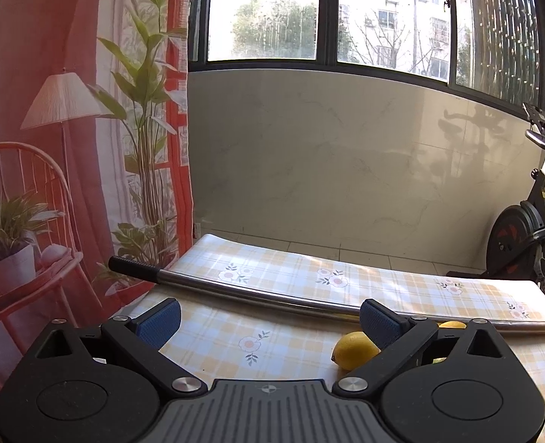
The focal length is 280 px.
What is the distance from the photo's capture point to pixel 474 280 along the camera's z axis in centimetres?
55.5

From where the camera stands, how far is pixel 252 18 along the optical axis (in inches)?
63.20

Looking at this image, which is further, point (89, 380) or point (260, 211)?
point (260, 211)

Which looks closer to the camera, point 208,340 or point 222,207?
point 208,340

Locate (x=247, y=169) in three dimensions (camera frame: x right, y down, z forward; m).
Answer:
(-0.166, -0.343, 1.826)

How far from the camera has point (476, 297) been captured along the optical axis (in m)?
0.487

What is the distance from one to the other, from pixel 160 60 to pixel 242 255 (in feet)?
2.486

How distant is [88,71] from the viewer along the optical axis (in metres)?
0.612

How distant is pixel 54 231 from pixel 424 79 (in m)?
1.875

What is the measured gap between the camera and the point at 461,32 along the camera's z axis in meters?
1.209

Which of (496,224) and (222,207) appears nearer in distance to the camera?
(496,224)

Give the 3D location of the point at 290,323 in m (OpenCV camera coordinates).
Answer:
(0.030, 0.164, 0.436)

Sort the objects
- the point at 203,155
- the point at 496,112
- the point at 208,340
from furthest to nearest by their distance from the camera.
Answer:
the point at 203,155
the point at 496,112
the point at 208,340

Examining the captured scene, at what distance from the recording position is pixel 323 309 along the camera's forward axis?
43.7 cm

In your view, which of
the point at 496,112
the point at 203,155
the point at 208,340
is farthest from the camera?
the point at 203,155

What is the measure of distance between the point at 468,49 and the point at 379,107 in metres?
0.824

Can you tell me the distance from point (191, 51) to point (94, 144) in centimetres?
146.8

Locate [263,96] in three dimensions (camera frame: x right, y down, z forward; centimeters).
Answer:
(-5.3, -77.1, 163.4)

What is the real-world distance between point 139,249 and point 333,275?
0.679 m

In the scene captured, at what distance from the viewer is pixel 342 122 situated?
5.113ft

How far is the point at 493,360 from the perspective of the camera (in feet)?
0.179

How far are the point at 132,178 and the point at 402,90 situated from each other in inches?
57.14

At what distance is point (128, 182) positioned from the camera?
850 mm
